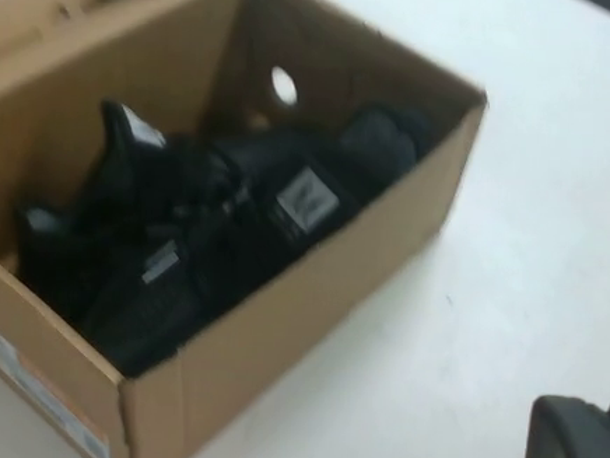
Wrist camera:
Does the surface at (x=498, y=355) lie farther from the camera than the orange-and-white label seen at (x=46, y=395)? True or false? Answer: True
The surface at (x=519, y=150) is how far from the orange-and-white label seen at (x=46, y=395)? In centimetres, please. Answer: 44.6 centimetres
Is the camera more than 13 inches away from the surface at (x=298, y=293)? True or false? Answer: True
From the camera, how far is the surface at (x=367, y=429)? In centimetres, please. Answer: 53.2 centimetres
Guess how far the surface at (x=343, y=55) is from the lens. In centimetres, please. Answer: 62.4 centimetres
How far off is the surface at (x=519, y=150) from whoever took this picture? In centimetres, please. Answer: 73.4 centimetres
